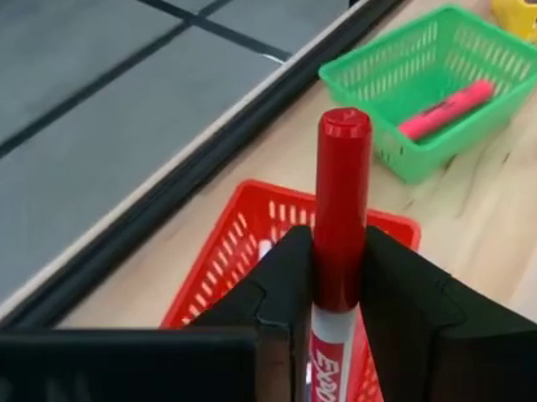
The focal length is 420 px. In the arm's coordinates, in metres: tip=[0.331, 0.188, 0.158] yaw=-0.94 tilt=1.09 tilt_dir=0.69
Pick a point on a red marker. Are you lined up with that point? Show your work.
Red marker: pixel (341, 209)
Spot straight below the gripper: (337, 245)
Error right in the picture: about 0.002 m
Error up in the picture: about -0.009 m (as if seen from straight overhead; perspective puts the point's pixel above the landing spot)
Picture right, in the arm's axes = (cos(yaw), sin(yaw)) = (cos(-0.94), sin(-0.94)) = (0.590, -0.808)
Picture up, in the arm's axes = (-sin(yaw), cos(yaw)) = (0.808, 0.590)
Move = error right * picture right + error up * picture up = 0.002 * (0.590, -0.808) + (-0.009) * (0.808, 0.590) = (-0.006, -0.007) m
Target = tip + move = (0.331, 0.188) + (-0.006, -0.007) = (0.325, 0.181) m
Distance to move = sqrt((-0.006)^2 + (-0.007)^2) = 0.009 m
Lined up (within 0.02 m)? 0.009 < 0.02, so yes
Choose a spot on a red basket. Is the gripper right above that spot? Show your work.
Red basket: pixel (221, 275)
Spot straight below the gripper: (337, 245)
Error right in the picture: about -0.071 m
Error up in the picture: about 0.063 m (as if seen from straight overhead; perspective puts the point's pixel below the landing spot)
Picture right, in the arm's axes = (cos(yaw), sin(yaw)) = (cos(-0.94), sin(-0.94)) = (0.590, -0.808)
Picture up, in the arm's axes = (-sin(yaw), cos(yaw)) = (0.808, 0.590)
Move = error right * picture right + error up * picture up = -0.071 * (0.590, -0.808) + 0.063 * (0.808, 0.590) = (0.009, 0.095) m
Target = tip + move = (0.331, 0.188) + (0.009, 0.095) = (0.340, 0.283) m
Distance to move = sqrt(0.009^2 + 0.095^2) = 0.095 m
Lined up (within 0.02 m)? 0.095 >= 0.02, so no
